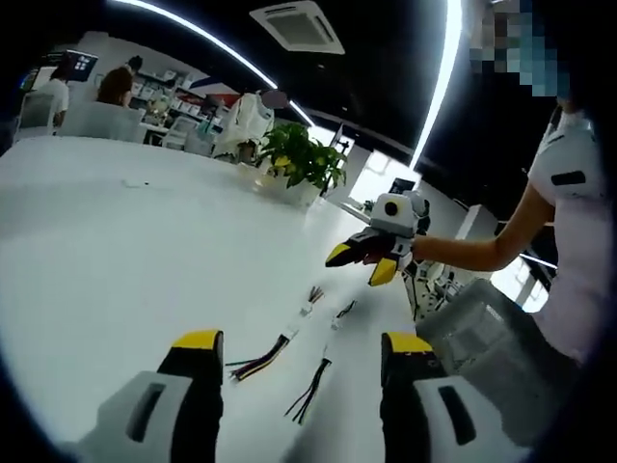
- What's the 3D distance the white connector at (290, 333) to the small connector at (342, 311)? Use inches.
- 4.2 in.
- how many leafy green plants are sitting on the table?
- just one
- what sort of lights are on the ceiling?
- long bright white strips
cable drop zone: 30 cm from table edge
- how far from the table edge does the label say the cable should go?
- 30 cm
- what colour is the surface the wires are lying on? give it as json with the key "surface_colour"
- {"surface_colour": "white"}
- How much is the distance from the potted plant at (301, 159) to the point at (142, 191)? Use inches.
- 21.9 in.
